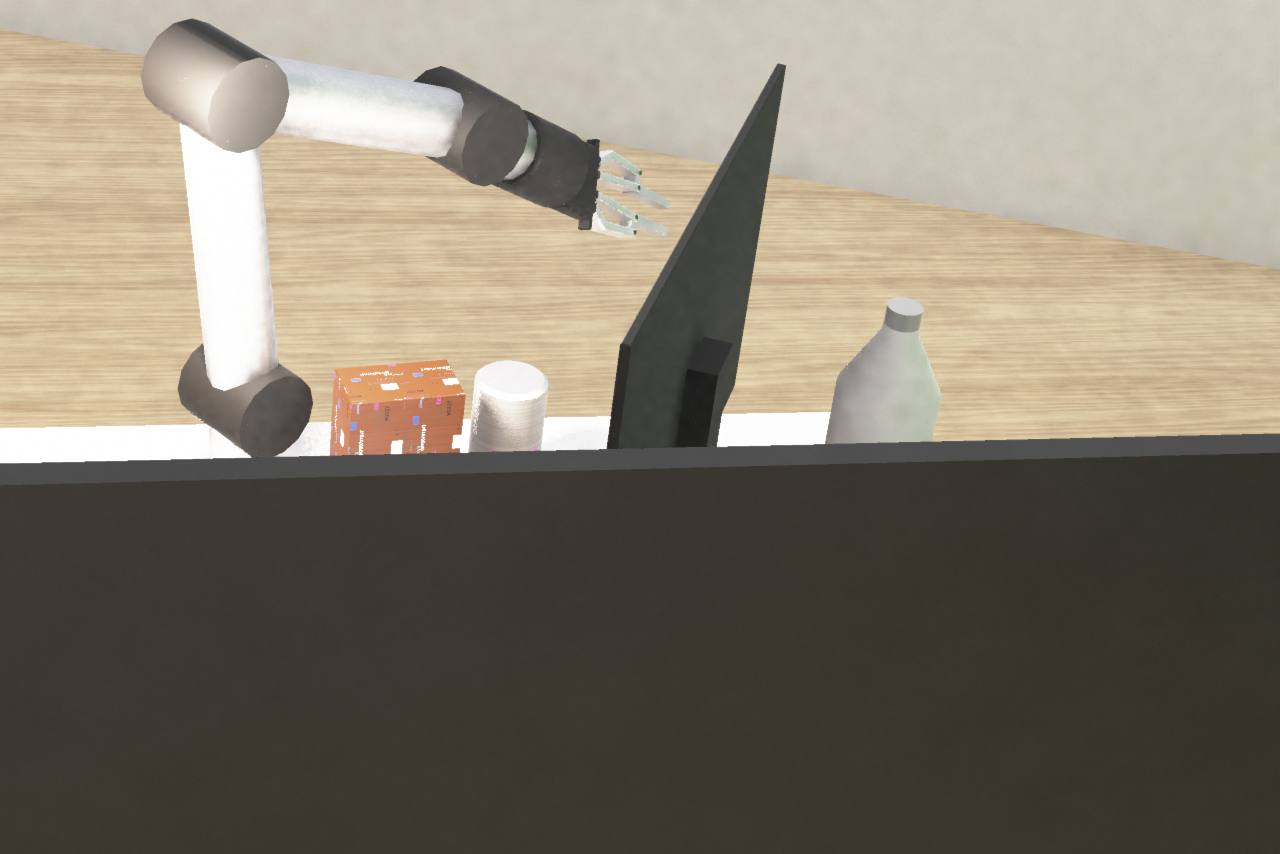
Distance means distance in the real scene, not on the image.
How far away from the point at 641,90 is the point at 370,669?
3.448 m

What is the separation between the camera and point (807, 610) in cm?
139.0

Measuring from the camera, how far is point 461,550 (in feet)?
4.311

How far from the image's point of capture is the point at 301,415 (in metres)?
2.101

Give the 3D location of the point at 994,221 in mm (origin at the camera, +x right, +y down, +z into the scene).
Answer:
(673, -390, 4677)

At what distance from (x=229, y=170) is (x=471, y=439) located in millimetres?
396

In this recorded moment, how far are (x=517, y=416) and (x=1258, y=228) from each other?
2765 mm

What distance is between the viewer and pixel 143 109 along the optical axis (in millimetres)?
4655

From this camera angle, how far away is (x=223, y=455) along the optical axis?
2.104 m

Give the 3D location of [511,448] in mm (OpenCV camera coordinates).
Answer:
(-115, 19, 2201)

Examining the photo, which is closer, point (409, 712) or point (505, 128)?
point (409, 712)

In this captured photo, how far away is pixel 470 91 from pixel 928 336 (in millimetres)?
2238

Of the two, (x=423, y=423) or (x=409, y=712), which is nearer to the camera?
(x=409, y=712)

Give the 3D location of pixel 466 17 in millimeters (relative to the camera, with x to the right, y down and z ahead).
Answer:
(-330, -780, 4690)

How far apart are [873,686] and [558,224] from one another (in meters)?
3.082

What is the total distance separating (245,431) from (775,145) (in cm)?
276.6

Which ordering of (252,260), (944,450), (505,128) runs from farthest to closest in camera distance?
(505,128)
(252,260)
(944,450)

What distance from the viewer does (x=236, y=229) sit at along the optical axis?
6.454 ft

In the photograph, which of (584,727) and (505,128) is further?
(505,128)

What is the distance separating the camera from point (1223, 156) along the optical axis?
14.942ft

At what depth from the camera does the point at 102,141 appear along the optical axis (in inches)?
178.09

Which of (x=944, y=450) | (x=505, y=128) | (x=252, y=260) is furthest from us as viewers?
(x=505, y=128)

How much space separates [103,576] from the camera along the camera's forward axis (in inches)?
50.10
